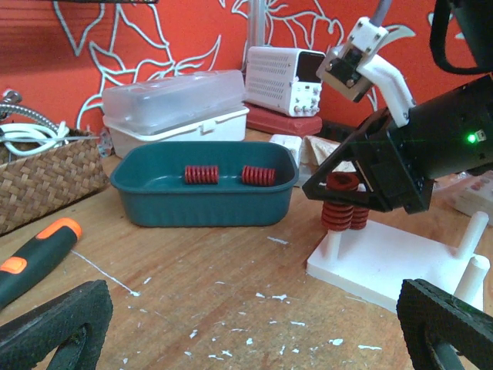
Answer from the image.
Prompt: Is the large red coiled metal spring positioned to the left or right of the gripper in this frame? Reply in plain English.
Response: I'd say right.

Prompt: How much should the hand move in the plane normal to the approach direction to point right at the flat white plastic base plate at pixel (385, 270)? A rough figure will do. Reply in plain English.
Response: Go 14 cm right and 14 cm down.

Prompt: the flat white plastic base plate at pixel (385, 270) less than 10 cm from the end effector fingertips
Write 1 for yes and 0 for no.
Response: 0

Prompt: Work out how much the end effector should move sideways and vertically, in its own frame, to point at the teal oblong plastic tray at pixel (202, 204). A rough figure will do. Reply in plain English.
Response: It's 6 cm left and 11 cm down in the gripper's frame.

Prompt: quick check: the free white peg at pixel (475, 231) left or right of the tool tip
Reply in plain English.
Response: Right.

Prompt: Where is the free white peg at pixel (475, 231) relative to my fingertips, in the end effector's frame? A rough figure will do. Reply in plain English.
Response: In the gripper's own frame, the offset from the fingertips to the free white peg at pixel (475, 231) is 22 cm right, 10 cm down and 18 cm forward.

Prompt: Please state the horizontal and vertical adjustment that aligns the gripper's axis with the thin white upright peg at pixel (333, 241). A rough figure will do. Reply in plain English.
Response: The sideways and vertical offset from the gripper's axis to the thin white upright peg at pixel (333, 241) is 8 cm right and 11 cm down.

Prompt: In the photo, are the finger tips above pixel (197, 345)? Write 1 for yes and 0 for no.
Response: 1.

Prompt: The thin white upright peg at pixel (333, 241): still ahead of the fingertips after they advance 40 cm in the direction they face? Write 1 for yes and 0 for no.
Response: 0

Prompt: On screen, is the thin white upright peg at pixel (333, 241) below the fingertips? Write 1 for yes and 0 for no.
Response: 0.

